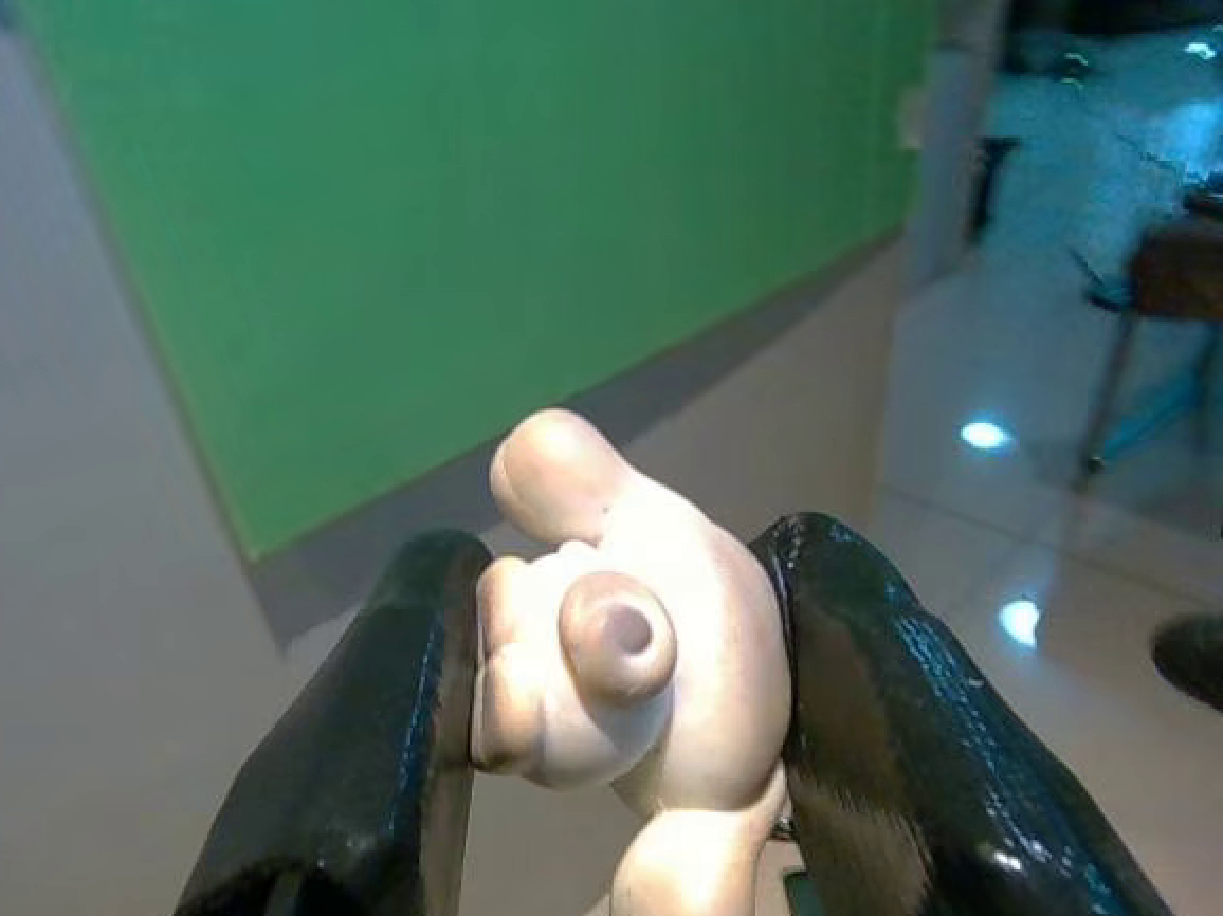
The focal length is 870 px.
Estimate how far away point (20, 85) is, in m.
0.28
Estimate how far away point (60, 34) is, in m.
0.28
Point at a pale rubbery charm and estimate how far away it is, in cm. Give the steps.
Pixel: (633, 650)
Edge pixels: (476, 692), (787, 706)
Apparent size = sqrt((787 - 476)^2 + (706 - 692)^2) = 311 px
Physical size ≈ 3.0 cm
Depth = focal length * physical size / apparent size = 870 * 3.0 / 311 = 8.4 cm
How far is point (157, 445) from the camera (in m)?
0.36
